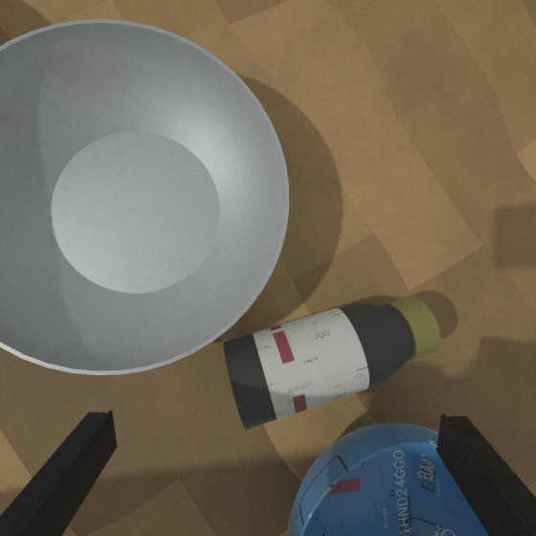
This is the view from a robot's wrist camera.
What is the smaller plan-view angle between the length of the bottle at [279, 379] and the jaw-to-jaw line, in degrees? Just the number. 16
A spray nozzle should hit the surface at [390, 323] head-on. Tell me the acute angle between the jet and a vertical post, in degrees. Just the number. 39
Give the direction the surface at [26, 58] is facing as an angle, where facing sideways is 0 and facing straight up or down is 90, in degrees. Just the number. 22
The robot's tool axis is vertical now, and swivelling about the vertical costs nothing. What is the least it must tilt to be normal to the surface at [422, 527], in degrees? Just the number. 44
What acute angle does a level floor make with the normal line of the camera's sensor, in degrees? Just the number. 84
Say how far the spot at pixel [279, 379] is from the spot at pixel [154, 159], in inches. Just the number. 5
